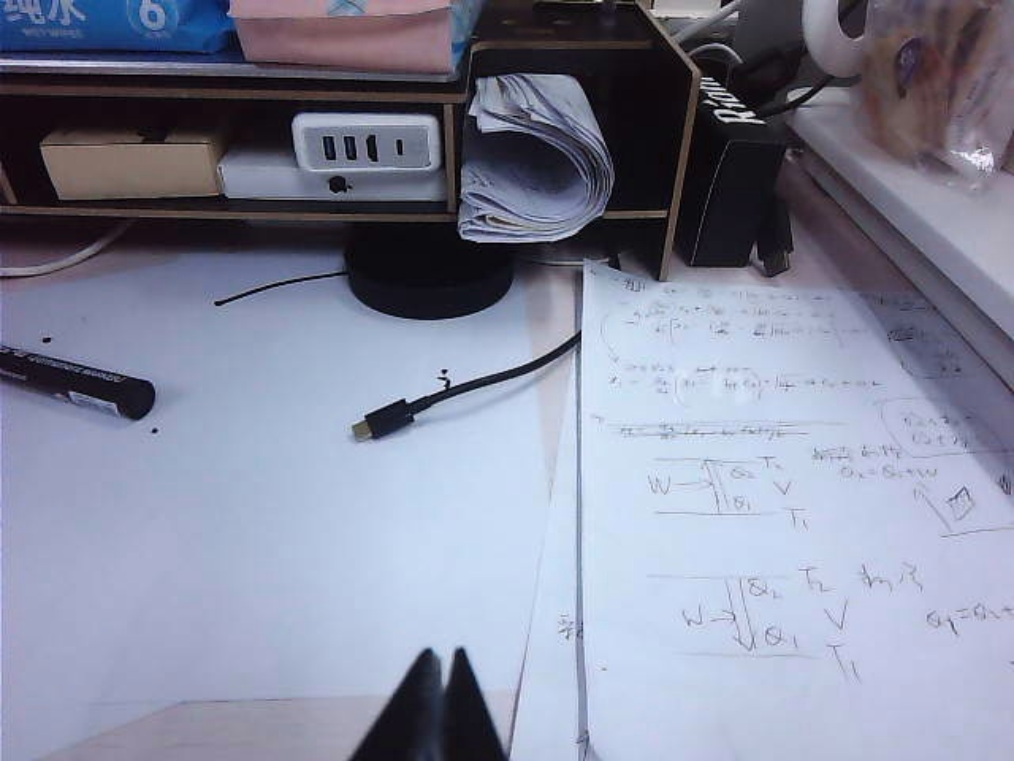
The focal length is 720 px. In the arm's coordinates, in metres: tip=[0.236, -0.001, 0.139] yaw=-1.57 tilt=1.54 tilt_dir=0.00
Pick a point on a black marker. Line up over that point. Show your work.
Black marker: at (89, 387)
Spot straight below the gripper: below the picture
Error right in the picture ≈ -0.181 m
Error up in the picture ≈ 0.198 m
Picture right, in the arm's axes = (cos(yaw), sin(yaw)) = (cos(-1.57), sin(-1.57)) = (0.001, -1.000)
Picture up, in the arm's axes = (-sin(yaw), cos(yaw)) = (1.000, 0.001)
Move = error right * picture right + error up * picture up = -0.181 * (0.001, -1.000) + 0.198 * (1.000, 0.001) = (0.198, 0.181) m
New position = tip + move = (0.236, -0.001) + (0.198, 0.181) = (0.434, 0.180) m
Length of the move = sqrt(0.198^2 + 0.181^2) = 0.268 m
Lined up before moving (within 0.02 m)? 0.268 >= 0.02, so no
